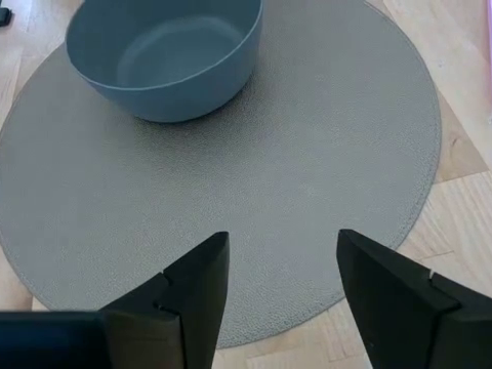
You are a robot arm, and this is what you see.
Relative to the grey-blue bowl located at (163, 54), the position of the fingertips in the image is lower.
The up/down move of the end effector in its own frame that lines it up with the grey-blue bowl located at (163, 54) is 6.3 cm up.
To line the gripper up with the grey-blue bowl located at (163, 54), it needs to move 9.7 cm left.
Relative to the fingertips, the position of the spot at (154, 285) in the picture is lower.
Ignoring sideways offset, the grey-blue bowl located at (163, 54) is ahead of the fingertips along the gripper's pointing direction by 25.7 cm.
